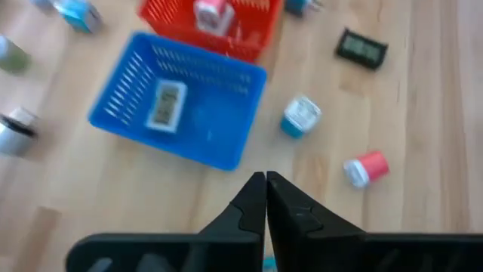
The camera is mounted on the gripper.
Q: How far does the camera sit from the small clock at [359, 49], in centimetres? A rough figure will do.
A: 32
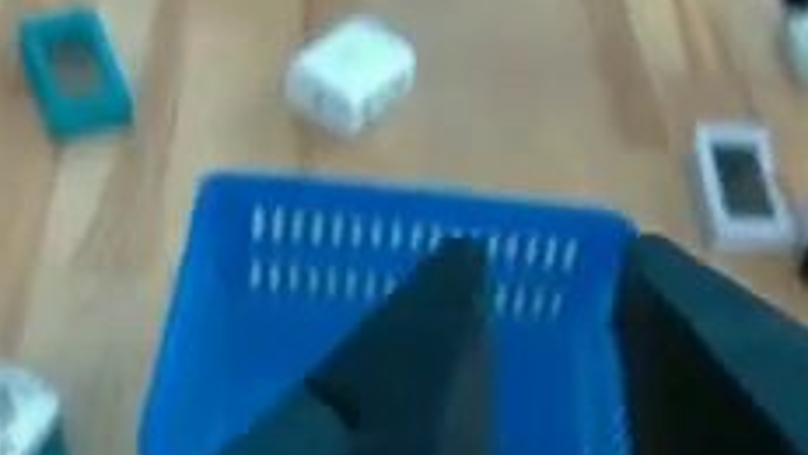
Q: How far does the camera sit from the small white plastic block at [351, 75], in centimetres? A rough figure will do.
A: 49
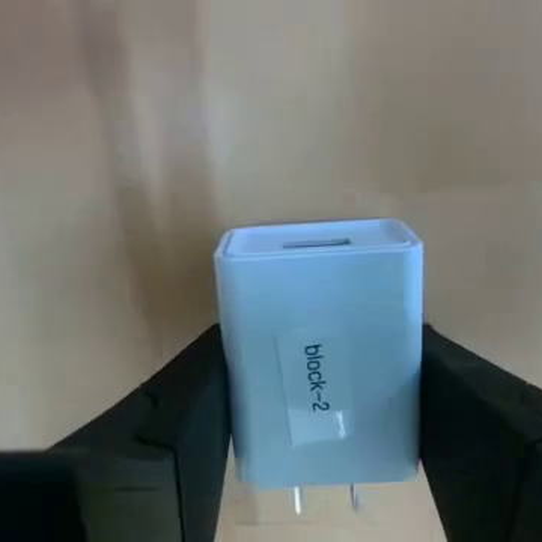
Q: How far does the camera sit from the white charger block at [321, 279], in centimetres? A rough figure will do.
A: 8
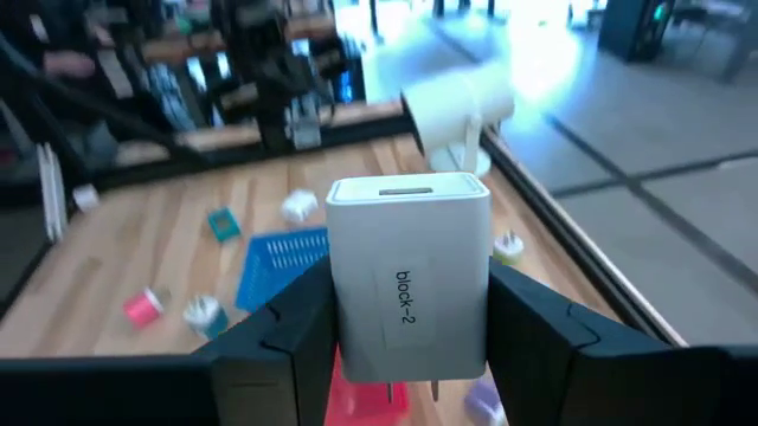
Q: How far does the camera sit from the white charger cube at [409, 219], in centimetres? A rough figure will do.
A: 8
